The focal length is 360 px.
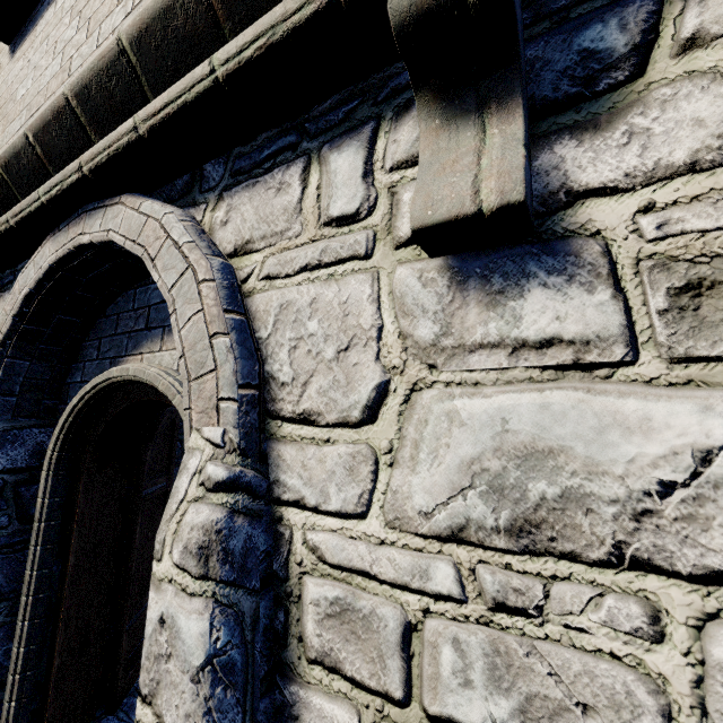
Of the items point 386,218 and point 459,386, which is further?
point 386,218

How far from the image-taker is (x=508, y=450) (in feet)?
3.21

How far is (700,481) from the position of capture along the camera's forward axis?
77 centimetres

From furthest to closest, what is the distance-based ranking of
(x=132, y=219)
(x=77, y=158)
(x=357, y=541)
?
1. (x=77, y=158)
2. (x=132, y=219)
3. (x=357, y=541)

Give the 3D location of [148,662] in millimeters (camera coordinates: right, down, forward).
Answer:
(-705, 996, 1196)

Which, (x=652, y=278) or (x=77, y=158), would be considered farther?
(x=77, y=158)

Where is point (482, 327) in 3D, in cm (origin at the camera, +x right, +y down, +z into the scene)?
(36, -10, 107)

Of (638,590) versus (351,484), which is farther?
(351,484)

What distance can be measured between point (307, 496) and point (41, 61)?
12.3 feet

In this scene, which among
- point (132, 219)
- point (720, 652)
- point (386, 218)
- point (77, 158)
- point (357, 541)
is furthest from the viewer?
point (77, 158)

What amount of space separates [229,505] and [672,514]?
48.9 inches

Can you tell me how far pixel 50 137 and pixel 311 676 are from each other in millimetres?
3265

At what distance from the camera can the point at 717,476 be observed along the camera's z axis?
762mm

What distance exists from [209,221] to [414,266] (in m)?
1.24

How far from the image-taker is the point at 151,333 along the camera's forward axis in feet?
8.91

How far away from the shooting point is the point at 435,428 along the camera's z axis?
1.09 m

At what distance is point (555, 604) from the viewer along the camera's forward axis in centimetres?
87

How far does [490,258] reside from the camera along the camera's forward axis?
1085 mm

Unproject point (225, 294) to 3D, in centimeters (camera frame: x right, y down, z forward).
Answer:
(-59, -29, 156)

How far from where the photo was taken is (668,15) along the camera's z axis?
0.94 metres

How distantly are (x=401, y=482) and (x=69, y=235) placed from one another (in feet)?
9.15

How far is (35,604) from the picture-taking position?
286cm

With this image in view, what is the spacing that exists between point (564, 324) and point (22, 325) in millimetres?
3806
